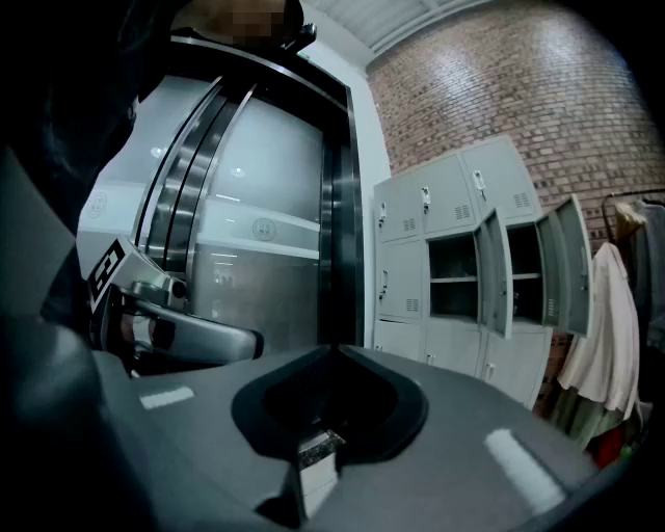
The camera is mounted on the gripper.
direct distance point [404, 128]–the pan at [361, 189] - no pan in this image
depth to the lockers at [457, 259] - 70.8 cm
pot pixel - can't see any pot
